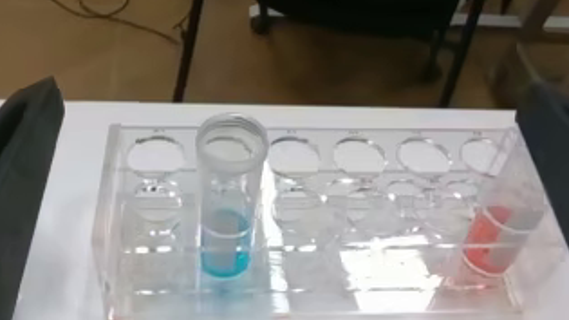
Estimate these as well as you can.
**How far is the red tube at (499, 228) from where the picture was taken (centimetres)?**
about 29.2 centimetres

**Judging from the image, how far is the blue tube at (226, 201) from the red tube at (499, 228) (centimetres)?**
about 14.1 centimetres

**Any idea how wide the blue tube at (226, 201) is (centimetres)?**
about 2.7 centimetres

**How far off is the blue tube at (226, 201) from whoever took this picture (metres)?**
about 0.259 metres

